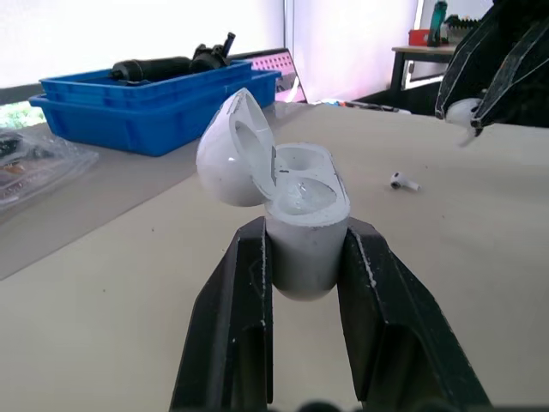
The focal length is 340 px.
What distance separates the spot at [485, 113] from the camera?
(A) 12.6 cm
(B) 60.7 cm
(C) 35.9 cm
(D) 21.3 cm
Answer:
(A)
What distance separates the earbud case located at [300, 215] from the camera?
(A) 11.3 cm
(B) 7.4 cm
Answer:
(B)
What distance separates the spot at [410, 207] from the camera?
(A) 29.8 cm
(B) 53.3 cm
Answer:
(A)
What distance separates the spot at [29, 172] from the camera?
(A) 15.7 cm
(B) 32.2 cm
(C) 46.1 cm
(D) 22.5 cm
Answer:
(B)
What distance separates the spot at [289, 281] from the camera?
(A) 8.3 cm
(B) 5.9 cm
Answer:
(A)
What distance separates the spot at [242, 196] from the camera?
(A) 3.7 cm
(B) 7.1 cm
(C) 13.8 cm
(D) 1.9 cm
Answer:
(B)
